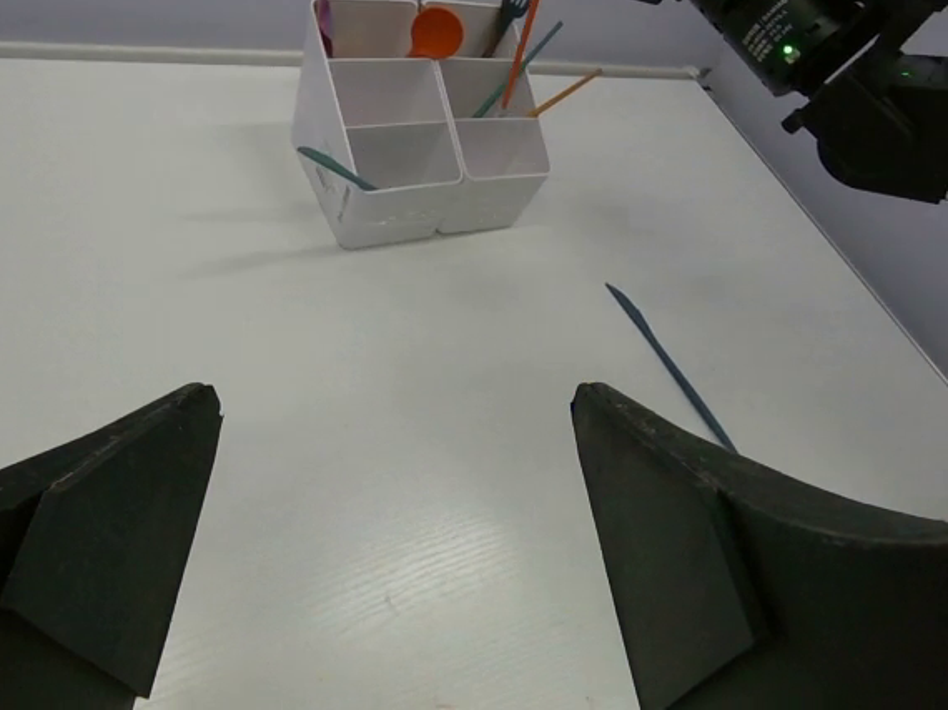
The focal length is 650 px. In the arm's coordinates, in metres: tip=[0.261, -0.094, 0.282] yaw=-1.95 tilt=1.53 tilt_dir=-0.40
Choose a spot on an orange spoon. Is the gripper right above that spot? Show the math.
Orange spoon: pixel (436, 27)
Spot straight below the gripper: (266, 631)
Gap right in the image ≈ 0.062 m
Gap up in the image ≈ 0.412 m
Image right, in the arm's axes = (cos(yaw), sin(yaw)) = (cos(-1.95), sin(-1.95)) = (-0.370, -0.929)
Image up, in the arm's axes = (-sin(yaw), cos(yaw)) = (0.929, -0.370)
Move = gap right × image right + gap up × image up = 0.062 × (-0.370, -0.929) + 0.412 × (0.929, -0.370) = (0.360, -0.210) m
Target = tip + move = (0.261, -0.094) + (0.360, -0.210) = (0.621, -0.304) m
Distance to move = √(0.360² + (-0.210)²) = 0.417 m
Lined up (within 0.02 m)? 0.417 ≥ 0.02, so no
